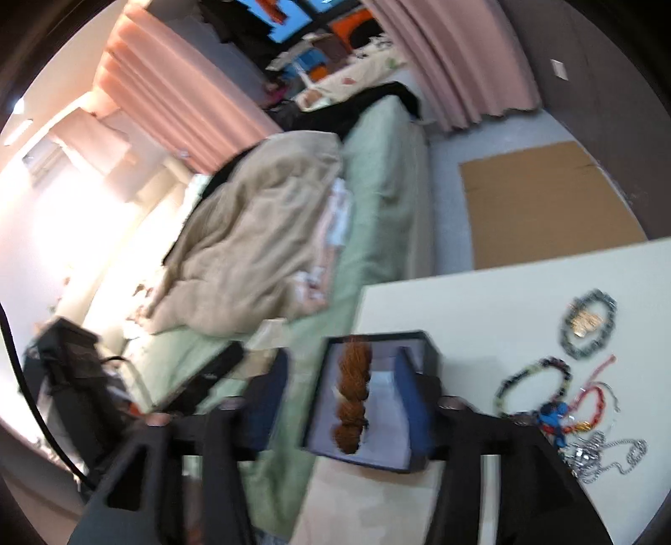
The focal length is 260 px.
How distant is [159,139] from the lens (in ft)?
5.274

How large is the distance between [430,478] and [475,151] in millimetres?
1392

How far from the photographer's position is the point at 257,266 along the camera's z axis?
44.2 centimetres

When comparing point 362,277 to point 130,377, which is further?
point 130,377

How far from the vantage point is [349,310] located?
36.0 centimetres

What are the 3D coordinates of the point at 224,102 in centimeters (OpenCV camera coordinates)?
(-80.0, -130.2, 133.5)

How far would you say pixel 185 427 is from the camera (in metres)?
0.070

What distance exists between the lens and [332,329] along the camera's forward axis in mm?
353

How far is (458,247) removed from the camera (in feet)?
2.759

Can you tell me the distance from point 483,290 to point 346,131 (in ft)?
2.757

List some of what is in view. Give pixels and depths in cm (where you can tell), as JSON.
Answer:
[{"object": "blue trinket", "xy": [552, 413]}, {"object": "box", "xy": [424, 348], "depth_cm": 19.1}]

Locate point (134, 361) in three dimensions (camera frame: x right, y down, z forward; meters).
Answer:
(-1.083, 0.386, 1.015)

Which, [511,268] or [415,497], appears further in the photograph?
[511,268]

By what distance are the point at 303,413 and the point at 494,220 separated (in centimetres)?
88.5

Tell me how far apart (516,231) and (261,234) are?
31.26 inches

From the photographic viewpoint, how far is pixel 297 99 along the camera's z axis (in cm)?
138.8

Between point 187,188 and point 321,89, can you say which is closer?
point 321,89

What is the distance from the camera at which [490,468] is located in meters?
0.146
